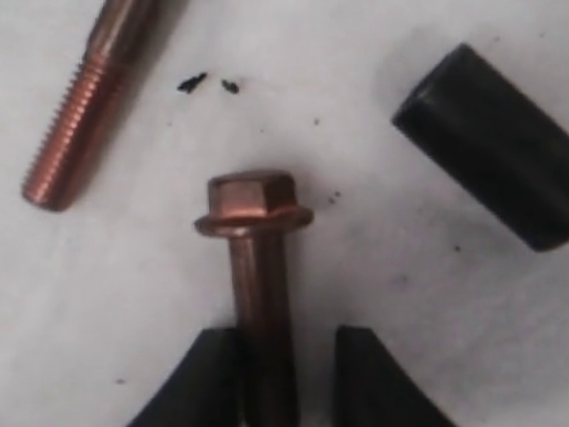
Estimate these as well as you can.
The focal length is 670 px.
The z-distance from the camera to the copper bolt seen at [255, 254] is 11 cm.
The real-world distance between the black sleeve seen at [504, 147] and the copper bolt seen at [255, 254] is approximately 4 cm.
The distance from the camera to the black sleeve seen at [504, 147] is 11 cm.
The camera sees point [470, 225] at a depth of 12 cm.
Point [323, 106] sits 12 cm from the camera.
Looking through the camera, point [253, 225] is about 11 cm away.
